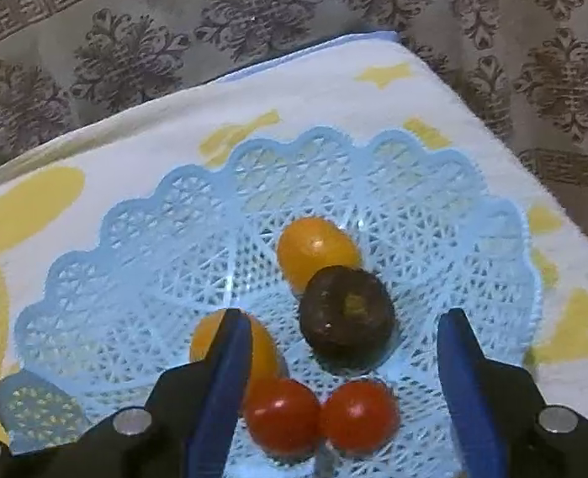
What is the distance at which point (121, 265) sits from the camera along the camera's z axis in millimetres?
259

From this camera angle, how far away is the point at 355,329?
198mm

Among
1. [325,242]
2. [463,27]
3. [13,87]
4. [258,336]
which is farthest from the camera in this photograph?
[13,87]

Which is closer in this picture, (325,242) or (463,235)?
(463,235)

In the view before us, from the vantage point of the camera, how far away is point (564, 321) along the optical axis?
0.191 metres

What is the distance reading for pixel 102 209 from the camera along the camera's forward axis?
392 millimetres

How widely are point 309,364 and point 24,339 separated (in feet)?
0.417

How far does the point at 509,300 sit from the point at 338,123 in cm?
22.1

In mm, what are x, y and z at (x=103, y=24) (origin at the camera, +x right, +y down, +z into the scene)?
(-216, -230, 509)

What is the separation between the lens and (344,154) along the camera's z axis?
255 mm

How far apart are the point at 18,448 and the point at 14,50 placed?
0.511 m

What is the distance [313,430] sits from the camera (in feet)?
0.580

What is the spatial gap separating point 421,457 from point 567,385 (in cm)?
6.8

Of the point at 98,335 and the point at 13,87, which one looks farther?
the point at 13,87

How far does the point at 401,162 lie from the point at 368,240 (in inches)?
1.59

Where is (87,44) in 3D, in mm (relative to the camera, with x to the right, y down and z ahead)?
(-236, -212, 519)

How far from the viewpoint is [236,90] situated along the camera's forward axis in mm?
441

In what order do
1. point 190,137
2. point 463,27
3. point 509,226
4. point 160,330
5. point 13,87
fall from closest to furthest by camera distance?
point 509,226 → point 160,330 → point 190,137 → point 463,27 → point 13,87

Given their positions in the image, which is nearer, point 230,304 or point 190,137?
point 230,304

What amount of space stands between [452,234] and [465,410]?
128mm

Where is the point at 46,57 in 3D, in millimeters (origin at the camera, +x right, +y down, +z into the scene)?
(-291, -201, 524)

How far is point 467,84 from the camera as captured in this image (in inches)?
20.33

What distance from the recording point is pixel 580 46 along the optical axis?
481mm
